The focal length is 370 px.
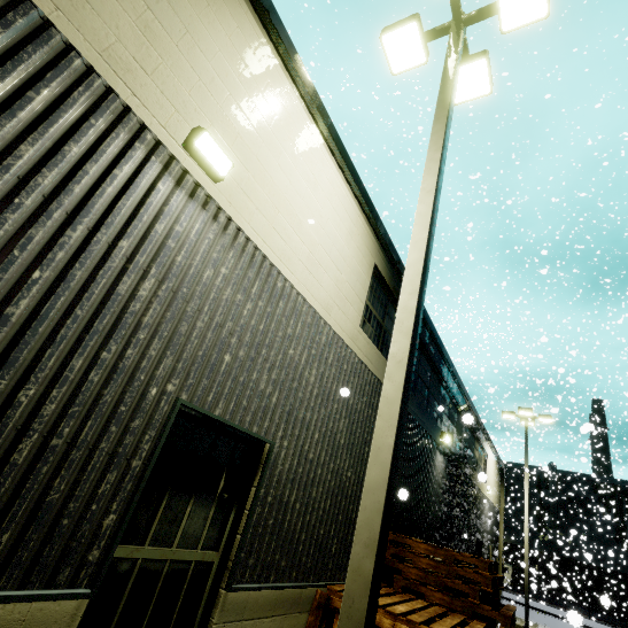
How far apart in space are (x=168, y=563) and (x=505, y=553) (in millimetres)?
62188

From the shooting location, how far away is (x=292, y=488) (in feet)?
16.1

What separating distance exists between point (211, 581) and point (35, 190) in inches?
158

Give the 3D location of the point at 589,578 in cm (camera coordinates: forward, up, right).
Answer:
(4436, -3306, 3456)

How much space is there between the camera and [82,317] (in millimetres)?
2847

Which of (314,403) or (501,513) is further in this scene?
(501,513)

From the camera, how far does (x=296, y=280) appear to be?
16.8 feet

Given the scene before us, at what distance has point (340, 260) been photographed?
619 cm

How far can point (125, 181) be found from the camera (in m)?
3.15

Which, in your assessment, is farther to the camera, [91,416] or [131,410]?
[131,410]

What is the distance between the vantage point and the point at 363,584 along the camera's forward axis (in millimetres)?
2306

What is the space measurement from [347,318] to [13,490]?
4727 millimetres

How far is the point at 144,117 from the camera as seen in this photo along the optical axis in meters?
3.31

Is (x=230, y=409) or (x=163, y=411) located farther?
(x=230, y=409)

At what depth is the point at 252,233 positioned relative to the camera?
4.41 m

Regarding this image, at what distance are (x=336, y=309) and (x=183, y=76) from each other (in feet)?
12.0

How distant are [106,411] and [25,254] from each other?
1.27m

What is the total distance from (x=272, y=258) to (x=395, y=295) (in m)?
4.31

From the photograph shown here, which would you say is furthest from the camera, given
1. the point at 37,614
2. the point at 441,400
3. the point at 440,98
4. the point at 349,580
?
the point at 441,400

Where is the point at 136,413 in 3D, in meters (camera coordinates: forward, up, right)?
(3.17, -0.84, -1.49)

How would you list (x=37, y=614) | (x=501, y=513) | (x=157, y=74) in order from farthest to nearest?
(x=501, y=513) > (x=157, y=74) > (x=37, y=614)

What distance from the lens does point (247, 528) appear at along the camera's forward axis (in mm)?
4132

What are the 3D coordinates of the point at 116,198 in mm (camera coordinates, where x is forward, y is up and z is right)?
(3086, 948, -1605)
